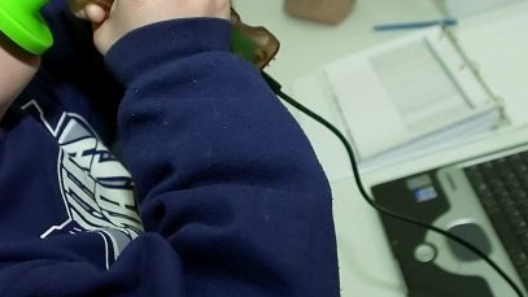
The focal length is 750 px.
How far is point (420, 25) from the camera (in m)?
1.199
